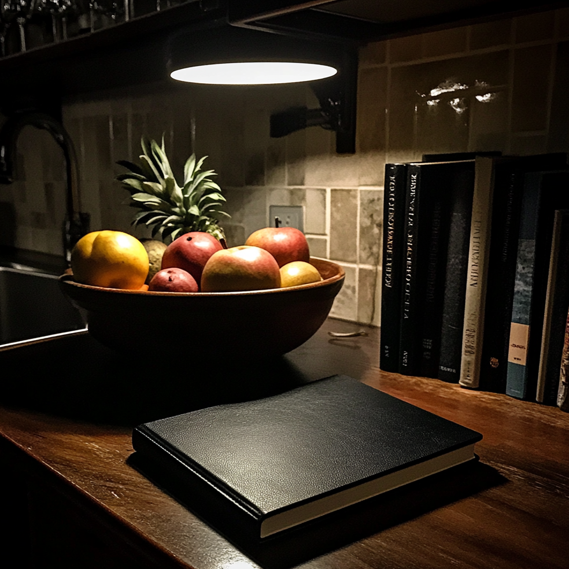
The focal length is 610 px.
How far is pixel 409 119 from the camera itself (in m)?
1.08

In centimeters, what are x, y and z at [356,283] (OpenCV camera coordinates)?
(14, 0, 122)

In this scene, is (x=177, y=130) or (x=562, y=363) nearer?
(x=562, y=363)

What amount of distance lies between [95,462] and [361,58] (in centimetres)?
87

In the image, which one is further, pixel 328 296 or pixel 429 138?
pixel 429 138

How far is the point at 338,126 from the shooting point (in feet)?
3.84

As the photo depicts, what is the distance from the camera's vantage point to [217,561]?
1.53ft

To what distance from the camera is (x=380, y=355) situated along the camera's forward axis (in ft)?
3.08

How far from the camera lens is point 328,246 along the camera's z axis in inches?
49.4

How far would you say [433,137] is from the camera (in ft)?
3.46

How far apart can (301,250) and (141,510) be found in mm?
541

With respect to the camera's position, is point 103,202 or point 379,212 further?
point 103,202

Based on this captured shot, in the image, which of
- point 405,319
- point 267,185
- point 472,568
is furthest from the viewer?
point 267,185

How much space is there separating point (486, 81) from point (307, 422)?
0.65m

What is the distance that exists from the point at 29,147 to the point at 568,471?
6.58 feet

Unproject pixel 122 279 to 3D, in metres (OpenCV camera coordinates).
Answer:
(-0.24, -0.01, 0.89)

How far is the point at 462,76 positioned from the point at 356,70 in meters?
0.22

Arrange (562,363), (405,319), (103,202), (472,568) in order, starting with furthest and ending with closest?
(103,202)
(405,319)
(562,363)
(472,568)

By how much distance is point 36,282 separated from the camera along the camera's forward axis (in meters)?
1.71

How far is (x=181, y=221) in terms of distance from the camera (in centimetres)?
110

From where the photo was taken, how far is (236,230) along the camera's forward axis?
1438 mm

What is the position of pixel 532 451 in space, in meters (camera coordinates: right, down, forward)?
(0.27, 0.18, 0.66)

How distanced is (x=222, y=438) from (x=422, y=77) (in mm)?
746
